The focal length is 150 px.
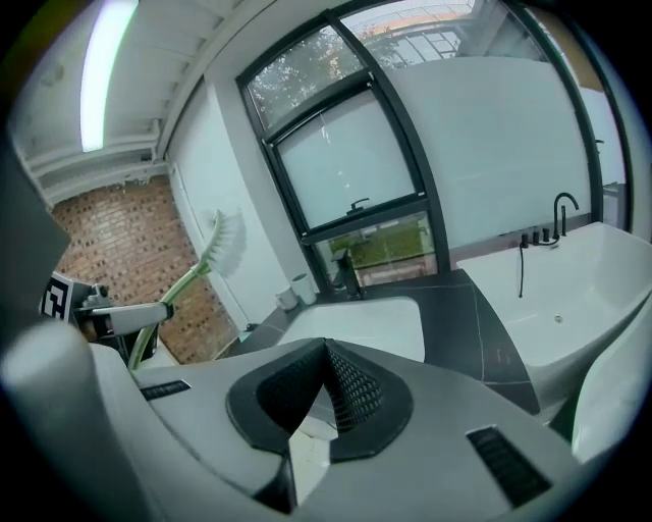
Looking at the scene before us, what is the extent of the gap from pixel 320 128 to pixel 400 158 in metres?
0.653

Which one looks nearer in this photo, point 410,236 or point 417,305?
point 417,305

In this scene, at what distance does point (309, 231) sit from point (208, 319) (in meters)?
1.839

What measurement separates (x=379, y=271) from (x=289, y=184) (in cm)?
109.0

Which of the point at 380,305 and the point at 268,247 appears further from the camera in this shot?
the point at 268,247

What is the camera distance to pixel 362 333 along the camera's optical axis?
1.486 ft

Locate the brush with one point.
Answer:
(203,260)

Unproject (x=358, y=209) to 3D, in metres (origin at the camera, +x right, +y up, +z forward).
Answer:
(0.247, 0.382, 1.089)

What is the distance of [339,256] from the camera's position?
1.915 feet

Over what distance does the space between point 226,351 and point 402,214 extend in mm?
2630

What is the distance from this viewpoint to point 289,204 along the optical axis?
4.205 ft

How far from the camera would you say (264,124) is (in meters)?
1.074

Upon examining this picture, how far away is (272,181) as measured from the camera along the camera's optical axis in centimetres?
121.2

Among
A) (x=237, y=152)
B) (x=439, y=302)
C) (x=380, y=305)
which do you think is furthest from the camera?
(x=237, y=152)

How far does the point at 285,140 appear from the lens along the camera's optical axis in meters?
1.108

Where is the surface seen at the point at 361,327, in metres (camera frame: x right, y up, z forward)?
(0.121, -0.222, 0.479)

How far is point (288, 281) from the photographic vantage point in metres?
1.182

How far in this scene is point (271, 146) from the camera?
111.1 centimetres
